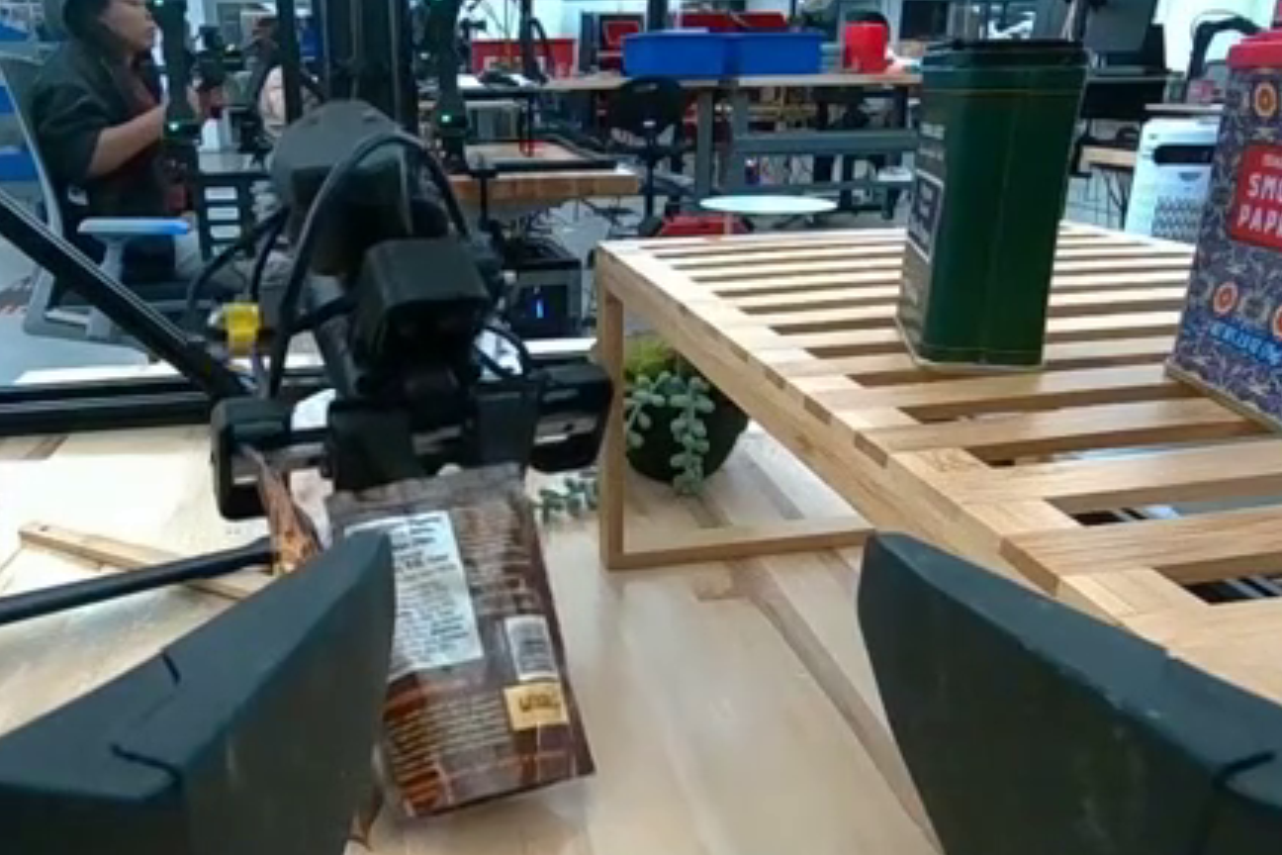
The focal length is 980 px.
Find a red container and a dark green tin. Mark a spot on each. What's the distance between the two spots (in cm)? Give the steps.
Red container: pixel (862, 40), depth ≈ 380.9 cm
Dark green tin: pixel (1001, 93), depth ≈ 22.7 cm
Gap across the image ≈ 184.8 cm
Depth gap = 380.9 - 22.7 = 358.2 cm
Straight-line distance = sqrt(gap across the image^2 + depth gap^2) = sqrt(184.8^2 + 358.2^2) = 403.1 cm
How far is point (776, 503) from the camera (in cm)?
58.1
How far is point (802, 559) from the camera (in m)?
0.517
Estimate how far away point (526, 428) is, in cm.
42.8
